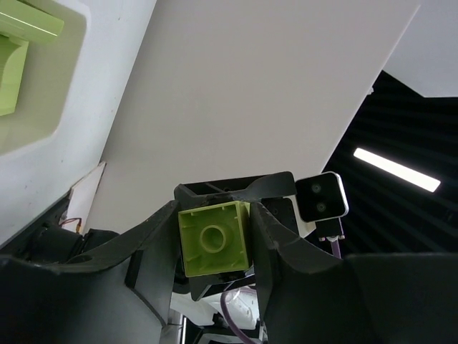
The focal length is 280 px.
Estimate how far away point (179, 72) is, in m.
0.638
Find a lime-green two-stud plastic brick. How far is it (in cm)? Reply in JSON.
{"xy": [213, 231], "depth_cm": 14.0}
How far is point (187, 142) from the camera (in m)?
0.693
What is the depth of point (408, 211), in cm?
235.0
